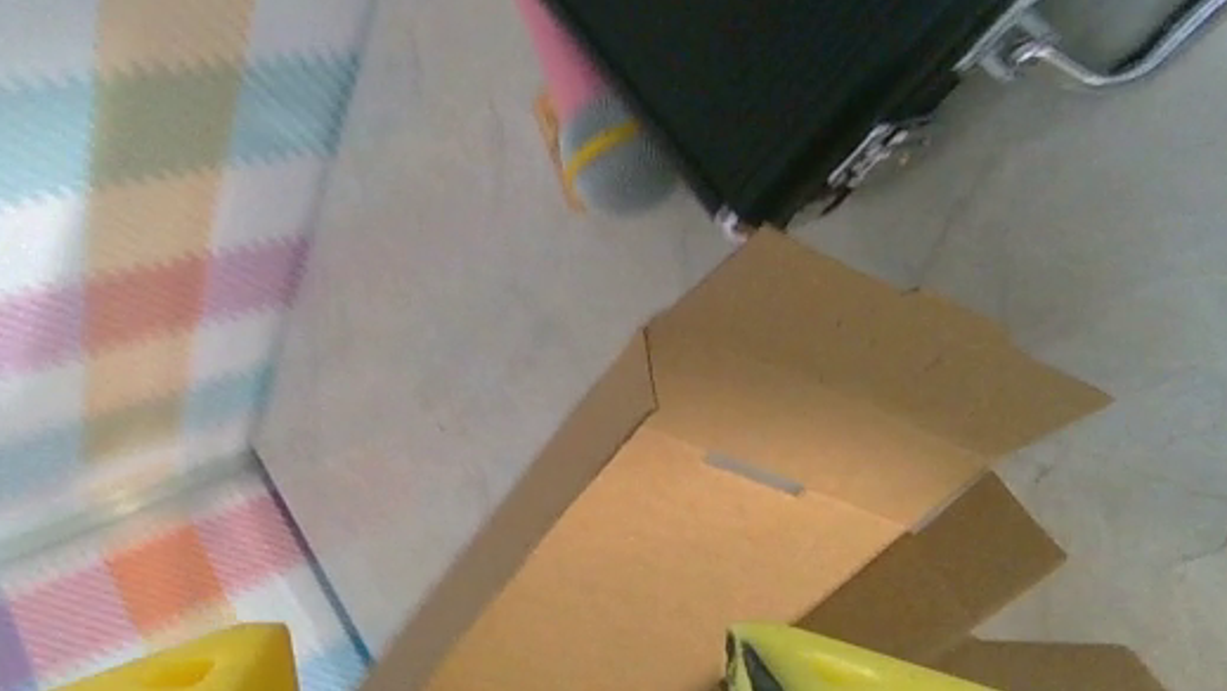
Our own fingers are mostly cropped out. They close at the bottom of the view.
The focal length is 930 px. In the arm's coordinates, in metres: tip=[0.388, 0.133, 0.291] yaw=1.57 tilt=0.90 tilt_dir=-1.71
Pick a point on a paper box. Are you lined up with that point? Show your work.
Paper box: at (693, 578)
Where the gripper would land if lowered vertically: right of the picture
Offset right in the picture: about -0.121 m
Offset up in the picture: about -0.140 m
Picture right, in the arm's axes = (cos(yaw), sin(yaw)) = (cos(1.57), sin(1.57)) = (0.001, 1.000)
Picture up, in the arm's axes = (-sin(yaw), cos(yaw)) = (-1.000, 0.001)
Move = offset right * picture right + offset up * picture up = -0.121 * (0.001, 1.000) + (-0.140) * (-1.000, 0.001) = (0.140, -0.121) m
New position = tip + move = (0.388, 0.133) + (0.140, -0.121) = (0.528, 0.012) m
Length of the move = sqrt(0.140^2 + (-0.121)^2) = 0.185 m
Lined up (within 0.02 m)? 0.185 >= 0.02, so no
